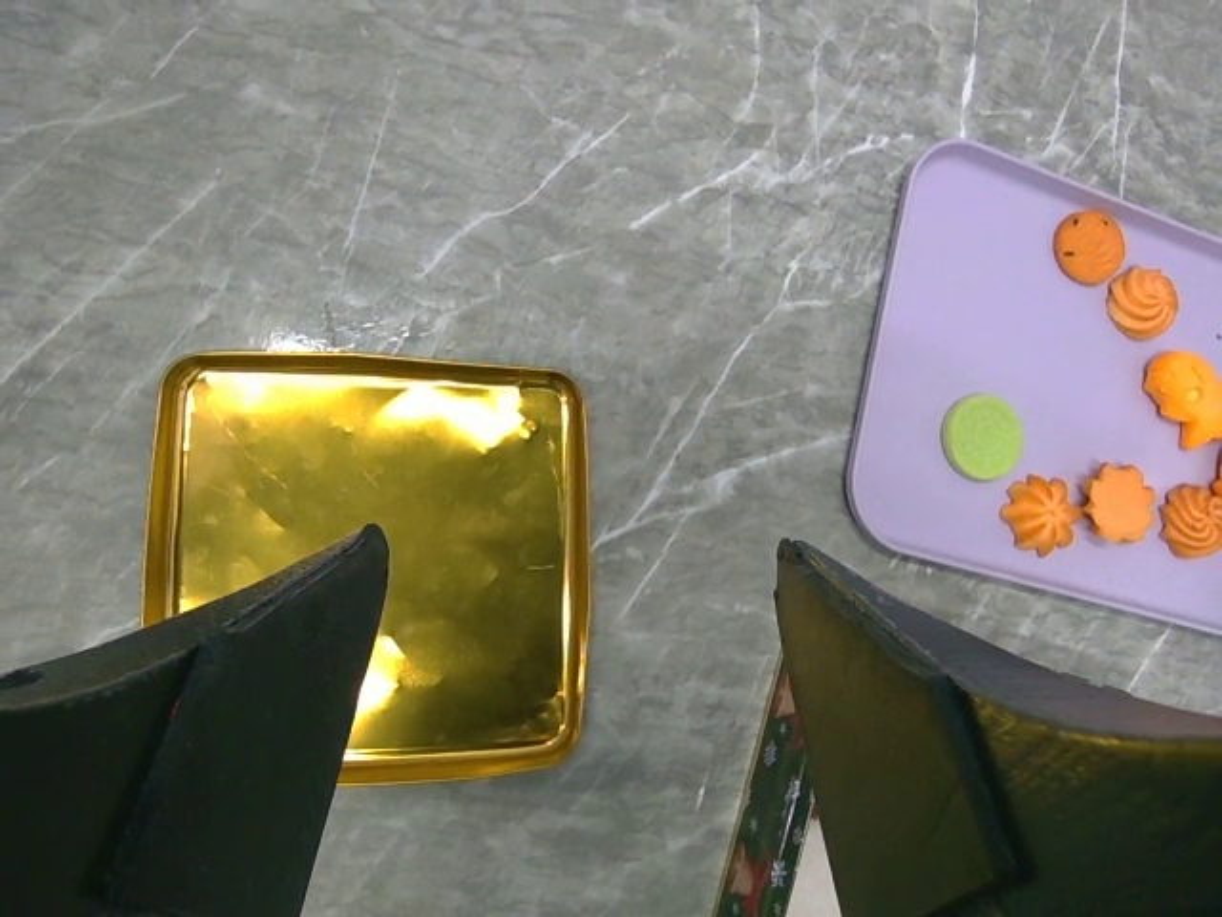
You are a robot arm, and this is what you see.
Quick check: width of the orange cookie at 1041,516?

3.4cm

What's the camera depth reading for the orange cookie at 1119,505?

39.2cm

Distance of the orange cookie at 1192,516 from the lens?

40.6cm

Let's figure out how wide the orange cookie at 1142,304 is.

3.7cm

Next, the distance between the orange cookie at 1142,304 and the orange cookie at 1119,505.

11.4cm

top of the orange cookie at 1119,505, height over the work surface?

1.8cm

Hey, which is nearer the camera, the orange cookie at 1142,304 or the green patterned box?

the green patterned box

